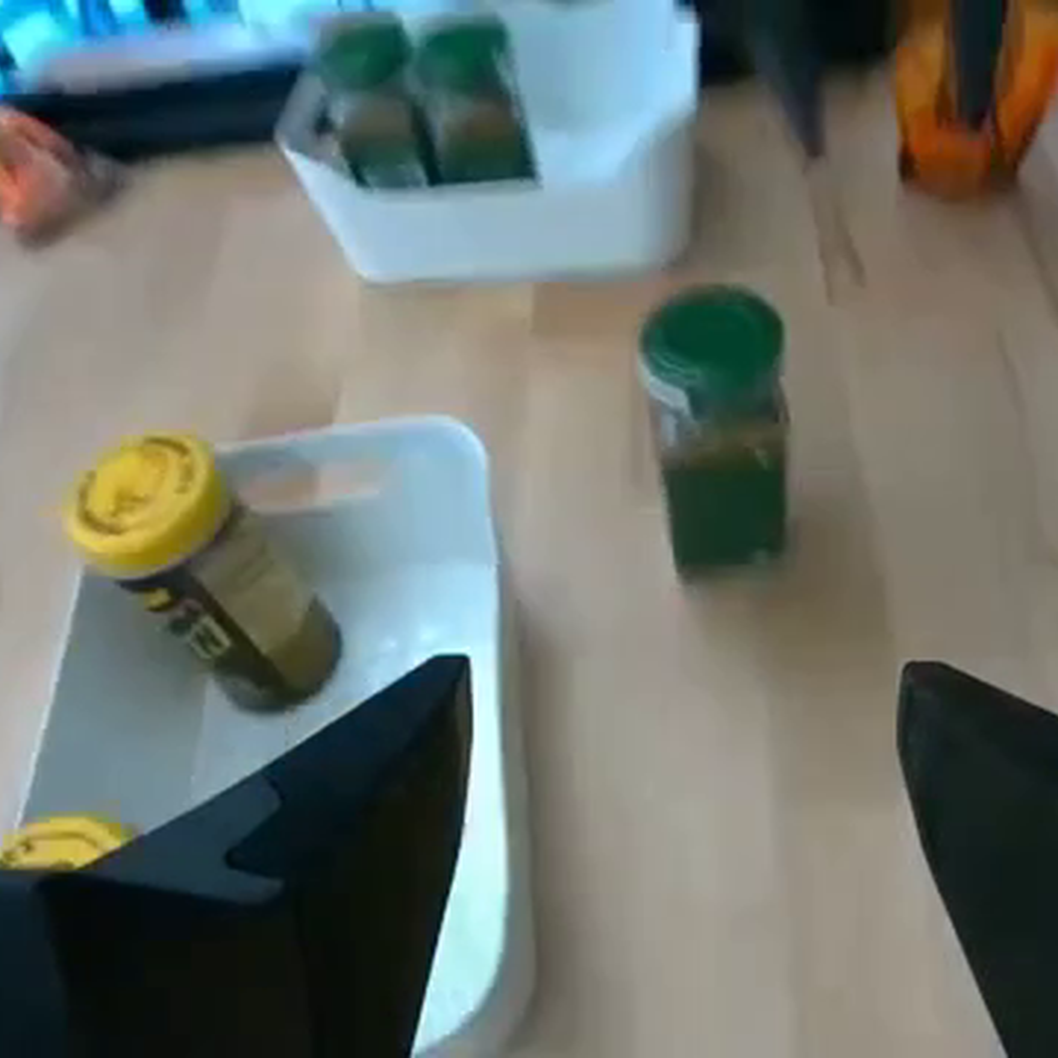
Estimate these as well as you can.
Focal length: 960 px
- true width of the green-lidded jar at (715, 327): 41 millimeters.
